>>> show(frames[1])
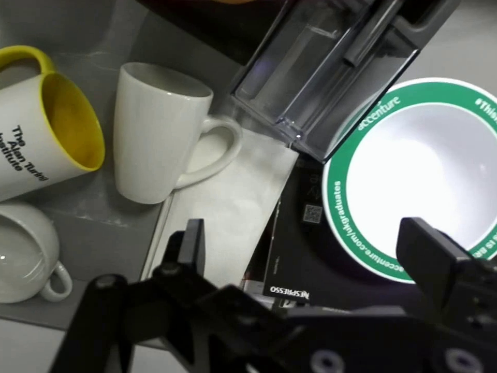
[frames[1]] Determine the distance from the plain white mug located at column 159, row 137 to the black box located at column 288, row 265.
17.0cm
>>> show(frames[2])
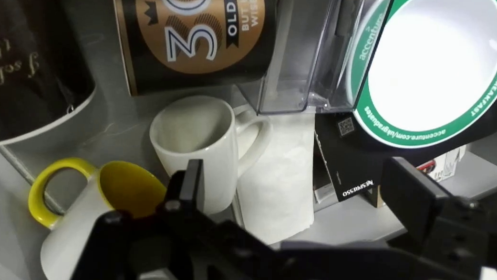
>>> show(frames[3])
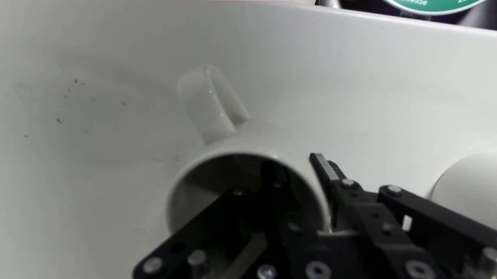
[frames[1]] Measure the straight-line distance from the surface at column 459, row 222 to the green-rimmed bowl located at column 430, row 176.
4.5cm
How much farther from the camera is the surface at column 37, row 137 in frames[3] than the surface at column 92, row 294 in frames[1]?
14.0cm
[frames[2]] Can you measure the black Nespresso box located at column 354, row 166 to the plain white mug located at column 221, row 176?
16.8cm
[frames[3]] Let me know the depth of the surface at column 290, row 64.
18.9cm
